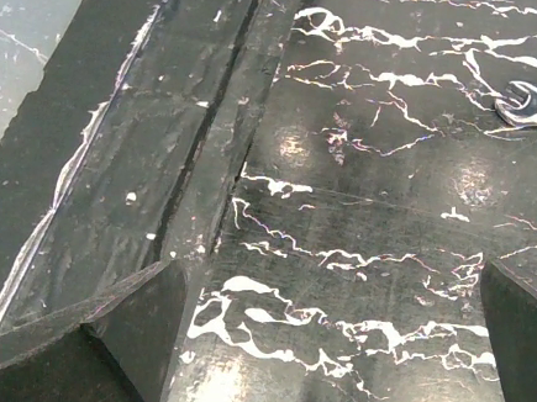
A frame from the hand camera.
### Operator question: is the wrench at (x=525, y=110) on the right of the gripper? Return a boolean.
true

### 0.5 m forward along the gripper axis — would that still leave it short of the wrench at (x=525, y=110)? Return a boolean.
false

